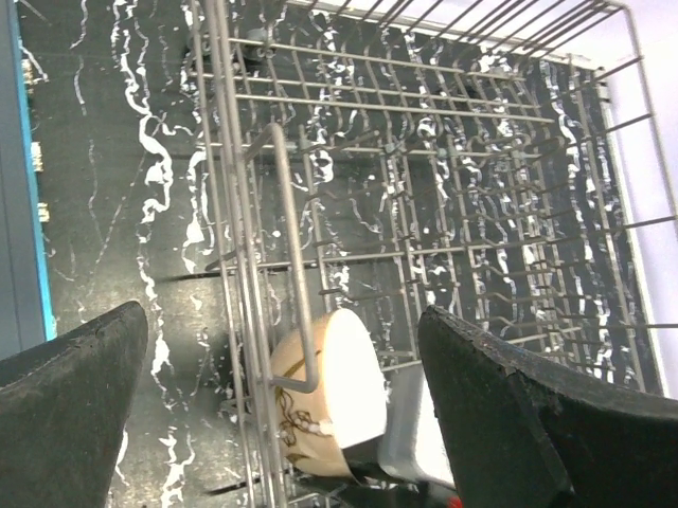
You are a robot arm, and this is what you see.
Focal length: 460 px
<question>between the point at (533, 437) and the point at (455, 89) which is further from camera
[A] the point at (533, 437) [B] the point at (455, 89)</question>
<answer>[B]</answer>
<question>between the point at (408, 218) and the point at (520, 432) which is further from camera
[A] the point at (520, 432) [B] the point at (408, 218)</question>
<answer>[B]</answer>
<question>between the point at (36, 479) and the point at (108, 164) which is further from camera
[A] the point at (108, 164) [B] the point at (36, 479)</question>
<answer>[A]</answer>
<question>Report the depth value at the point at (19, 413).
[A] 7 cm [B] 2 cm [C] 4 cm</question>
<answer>[A]</answer>
